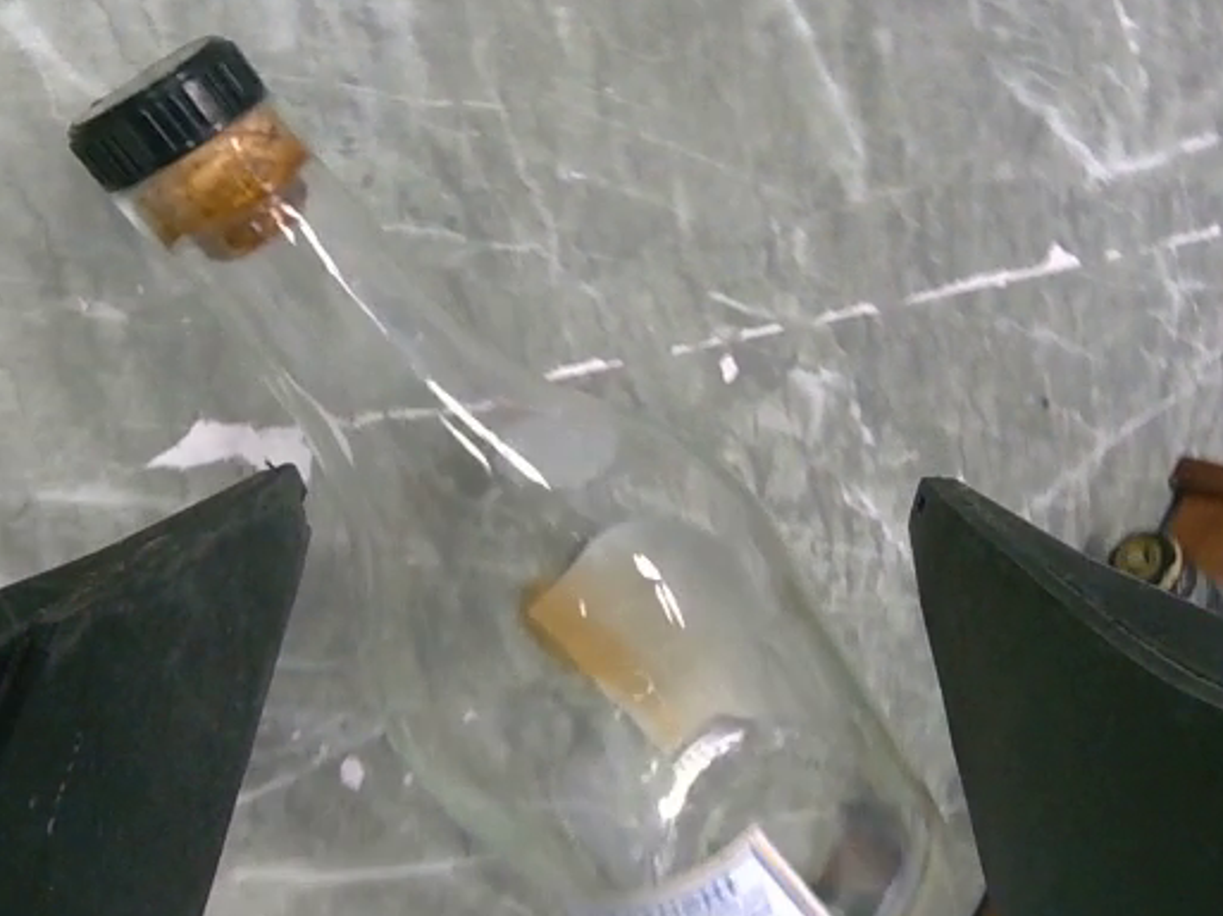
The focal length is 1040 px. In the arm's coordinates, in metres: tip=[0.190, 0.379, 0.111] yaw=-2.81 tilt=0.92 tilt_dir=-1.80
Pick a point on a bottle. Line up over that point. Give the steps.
Bottle: pixel (551, 514)
Spot straight below the gripper: (358, 399)
Error right in the image ≈ 0.049 m
Error up in the image ≈ -0.034 m
Image right, in the arm's axes = (cos(yaw), sin(yaw)) = (cos(-2.81), sin(-2.81)) = (-0.946, -0.326)
Image up, in the arm's axes = (-sin(yaw), cos(yaw)) = (0.326, -0.946)
Move = error right * image right + error up * image up = 0.049 * (-0.946, -0.326) + (-0.034) * (0.326, -0.946) = (-0.057, 0.016) m
New position = tip + move = (0.190, 0.379) + (-0.057, 0.016) = (0.133, 0.395) m
Distance to move = sqrt((-0.057)^2 + 0.016^2) = 0.059 m
Lined up already (within 0.02 m)? 0.059 >= 0.02, so no
